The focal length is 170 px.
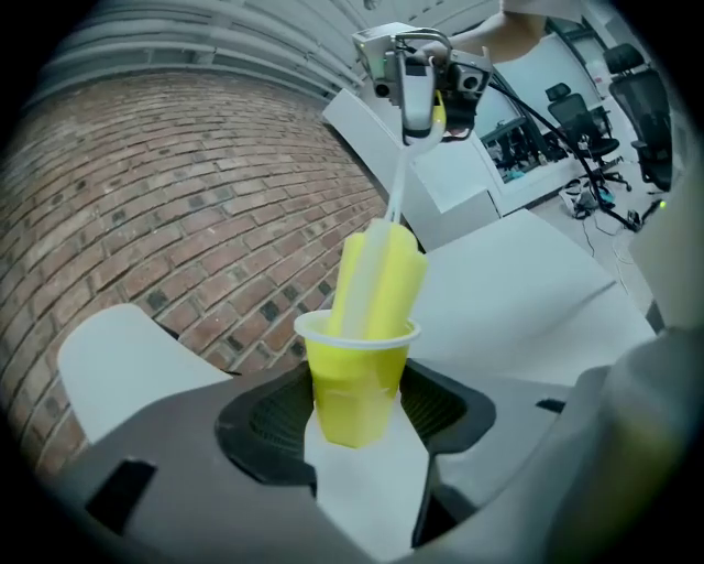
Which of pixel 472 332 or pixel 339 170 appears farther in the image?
pixel 339 170

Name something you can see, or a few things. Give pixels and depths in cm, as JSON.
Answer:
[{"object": "yellow cup", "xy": [354, 380], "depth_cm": 6.7}]

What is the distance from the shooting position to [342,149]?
106.1 cm

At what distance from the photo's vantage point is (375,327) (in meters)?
0.08

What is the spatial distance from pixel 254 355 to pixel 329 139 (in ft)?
4.42

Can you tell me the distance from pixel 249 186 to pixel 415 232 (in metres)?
1.10

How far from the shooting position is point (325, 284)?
53.3 cm

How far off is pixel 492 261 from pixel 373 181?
1.14 m

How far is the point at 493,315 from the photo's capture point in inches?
9.71

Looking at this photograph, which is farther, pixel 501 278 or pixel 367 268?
pixel 501 278

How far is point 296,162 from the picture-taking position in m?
0.65

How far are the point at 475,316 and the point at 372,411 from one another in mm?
305

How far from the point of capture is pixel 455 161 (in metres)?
1.60

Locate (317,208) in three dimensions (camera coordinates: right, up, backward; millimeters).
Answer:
(-144, 284, -636)

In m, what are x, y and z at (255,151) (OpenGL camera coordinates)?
(-0.381, 0.501, -0.503)

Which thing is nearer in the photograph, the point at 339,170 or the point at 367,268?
the point at 367,268

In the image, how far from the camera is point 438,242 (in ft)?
3.77

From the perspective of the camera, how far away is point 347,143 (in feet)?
3.87
